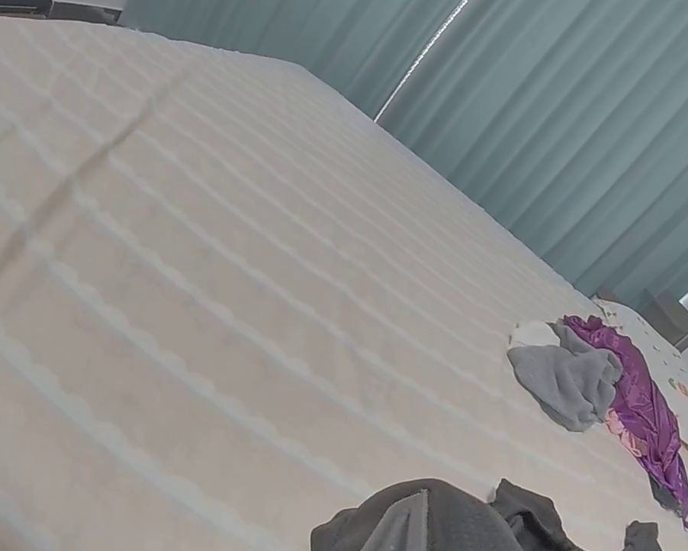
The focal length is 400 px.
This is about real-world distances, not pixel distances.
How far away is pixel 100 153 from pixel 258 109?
447 mm

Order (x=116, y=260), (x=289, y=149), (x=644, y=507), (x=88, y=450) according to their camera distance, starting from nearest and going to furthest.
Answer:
(x=88, y=450), (x=116, y=260), (x=644, y=507), (x=289, y=149)

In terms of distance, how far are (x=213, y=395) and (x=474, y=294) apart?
1.777ft

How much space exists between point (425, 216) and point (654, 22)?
1.397m

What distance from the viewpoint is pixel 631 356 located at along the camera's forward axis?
616 millimetres

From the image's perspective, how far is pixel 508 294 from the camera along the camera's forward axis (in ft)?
2.713

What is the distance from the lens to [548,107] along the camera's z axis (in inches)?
56.39

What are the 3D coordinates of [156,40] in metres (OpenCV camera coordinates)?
(-0.439, -0.521, 0.809)

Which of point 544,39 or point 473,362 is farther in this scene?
point 544,39

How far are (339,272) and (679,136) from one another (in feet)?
5.564

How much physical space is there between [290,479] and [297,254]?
281 mm

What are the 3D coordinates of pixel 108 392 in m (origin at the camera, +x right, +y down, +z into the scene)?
(-0.163, 0.075, 0.253)

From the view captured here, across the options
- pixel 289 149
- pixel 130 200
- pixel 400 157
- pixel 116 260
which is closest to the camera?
pixel 116 260

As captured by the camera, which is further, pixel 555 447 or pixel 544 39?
pixel 544 39

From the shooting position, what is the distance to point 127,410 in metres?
0.251

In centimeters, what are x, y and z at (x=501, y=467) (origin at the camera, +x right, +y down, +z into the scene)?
(17.0, 21.7, 38.8)

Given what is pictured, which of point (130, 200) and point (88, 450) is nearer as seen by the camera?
point (88, 450)

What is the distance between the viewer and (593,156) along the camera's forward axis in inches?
56.36

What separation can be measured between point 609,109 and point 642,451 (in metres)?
1.399

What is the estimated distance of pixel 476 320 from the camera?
632 mm

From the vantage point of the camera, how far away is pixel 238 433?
28.2 cm

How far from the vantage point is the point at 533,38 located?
1354mm

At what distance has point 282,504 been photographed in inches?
10.05
